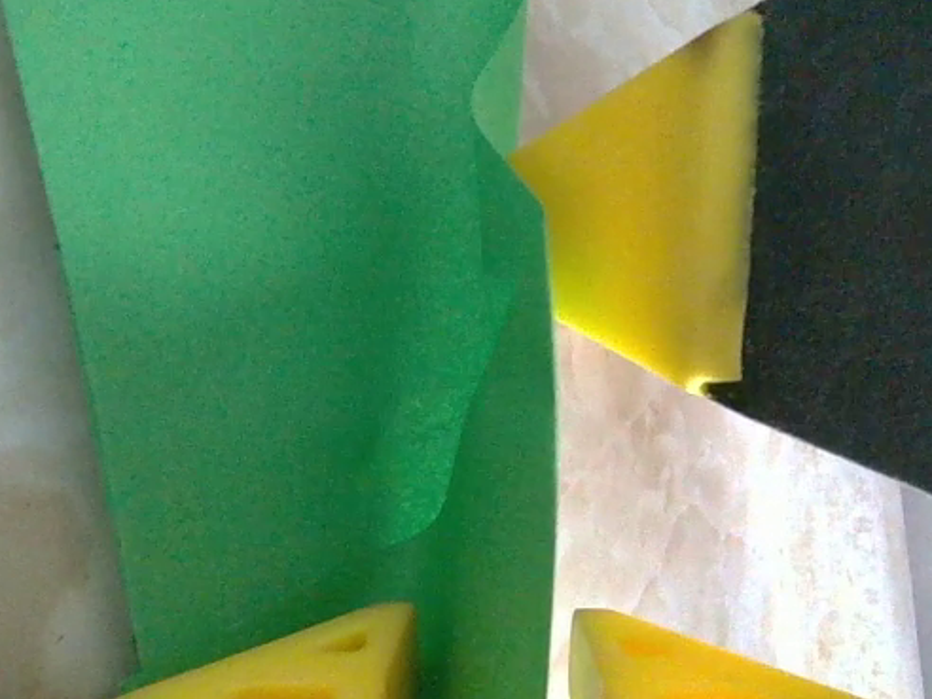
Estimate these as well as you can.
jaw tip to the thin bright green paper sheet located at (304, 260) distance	55 mm
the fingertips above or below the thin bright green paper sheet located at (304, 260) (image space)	below
